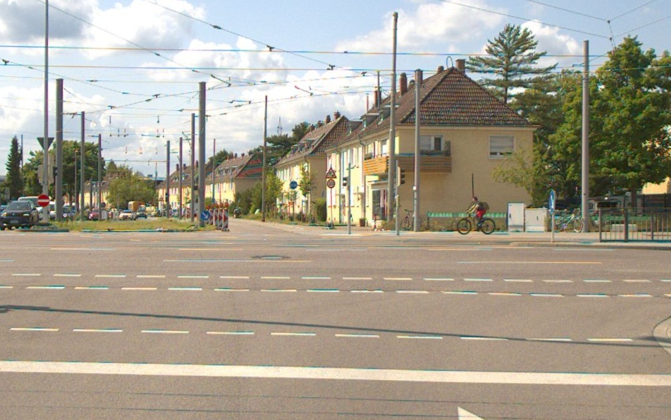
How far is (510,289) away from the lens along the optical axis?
1595cm

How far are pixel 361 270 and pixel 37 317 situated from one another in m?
7.68

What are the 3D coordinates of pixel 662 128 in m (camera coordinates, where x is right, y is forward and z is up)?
(16.22, 50.10, 3.89)

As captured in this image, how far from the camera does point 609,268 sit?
19288mm

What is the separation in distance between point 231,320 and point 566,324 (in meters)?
4.03

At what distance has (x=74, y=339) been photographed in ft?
32.9

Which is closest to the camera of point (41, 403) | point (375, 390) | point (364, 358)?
point (41, 403)

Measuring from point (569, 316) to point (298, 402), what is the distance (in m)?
6.38

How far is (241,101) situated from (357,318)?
32126 mm

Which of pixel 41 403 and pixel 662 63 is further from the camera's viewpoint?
pixel 662 63

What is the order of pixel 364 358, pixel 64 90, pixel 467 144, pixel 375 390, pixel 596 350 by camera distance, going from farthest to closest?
pixel 467 144 > pixel 64 90 > pixel 596 350 > pixel 364 358 > pixel 375 390

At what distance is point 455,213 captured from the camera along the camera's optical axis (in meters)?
53.4

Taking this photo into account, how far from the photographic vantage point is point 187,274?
55.8ft

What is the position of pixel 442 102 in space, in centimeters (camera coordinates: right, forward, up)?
(691, 6487, 668)

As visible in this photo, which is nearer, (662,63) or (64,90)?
(662,63)

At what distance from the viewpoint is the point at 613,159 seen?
50.4 meters

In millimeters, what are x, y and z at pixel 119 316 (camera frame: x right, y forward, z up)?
(-2584, 11792, -1216)

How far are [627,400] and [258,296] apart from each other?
705cm

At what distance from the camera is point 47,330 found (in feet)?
35.0

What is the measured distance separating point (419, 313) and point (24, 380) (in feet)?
19.9

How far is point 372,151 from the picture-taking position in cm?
7090

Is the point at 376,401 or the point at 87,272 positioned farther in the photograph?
the point at 87,272

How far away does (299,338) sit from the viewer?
10.5 meters
